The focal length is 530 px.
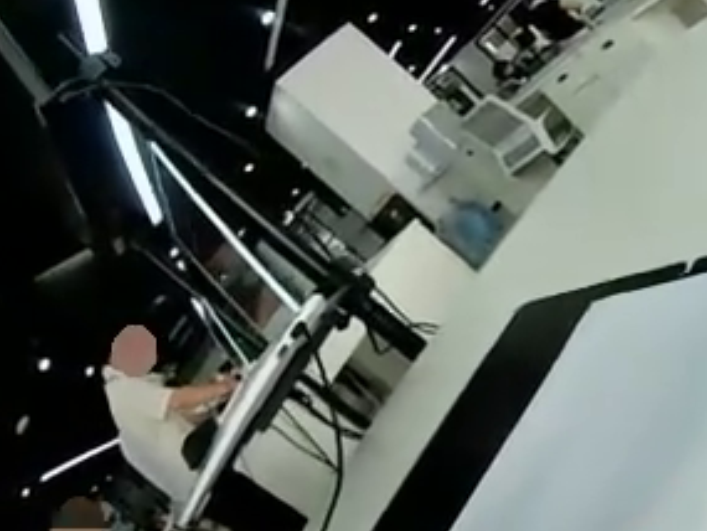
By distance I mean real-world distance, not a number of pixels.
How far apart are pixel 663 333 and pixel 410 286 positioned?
1.789m

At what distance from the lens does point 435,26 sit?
5150 mm

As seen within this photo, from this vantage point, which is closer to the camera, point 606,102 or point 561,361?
point 561,361

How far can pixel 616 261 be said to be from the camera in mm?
325

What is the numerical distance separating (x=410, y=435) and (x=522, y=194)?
10.811 ft

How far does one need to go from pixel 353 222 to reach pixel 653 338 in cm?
488.3

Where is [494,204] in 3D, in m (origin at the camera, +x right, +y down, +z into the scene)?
(1.052, -0.475, 3.882)

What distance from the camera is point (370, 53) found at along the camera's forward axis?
4.787 metres

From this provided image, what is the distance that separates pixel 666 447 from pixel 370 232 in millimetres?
4844

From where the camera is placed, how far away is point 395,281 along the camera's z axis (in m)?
2.011

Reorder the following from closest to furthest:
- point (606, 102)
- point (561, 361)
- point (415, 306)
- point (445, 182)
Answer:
point (561, 361) → point (415, 306) → point (606, 102) → point (445, 182)

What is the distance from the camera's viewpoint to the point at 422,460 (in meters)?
0.368

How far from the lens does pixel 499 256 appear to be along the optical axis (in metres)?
0.615

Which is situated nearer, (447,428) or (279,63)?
(447,428)

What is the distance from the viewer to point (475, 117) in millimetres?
3271

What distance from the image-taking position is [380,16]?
5091 mm

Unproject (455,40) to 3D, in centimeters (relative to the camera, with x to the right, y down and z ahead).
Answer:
(89.4, -238.8, 513.2)

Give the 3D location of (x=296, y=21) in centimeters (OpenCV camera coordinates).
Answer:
(-65.9, -218.6, 439.1)

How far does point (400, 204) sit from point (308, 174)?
1148mm

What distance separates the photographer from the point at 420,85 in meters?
4.720

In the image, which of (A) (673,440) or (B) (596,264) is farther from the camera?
(B) (596,264)

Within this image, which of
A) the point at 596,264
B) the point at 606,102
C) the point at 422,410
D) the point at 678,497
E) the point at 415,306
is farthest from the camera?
the point at 606,102

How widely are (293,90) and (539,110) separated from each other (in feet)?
7.845
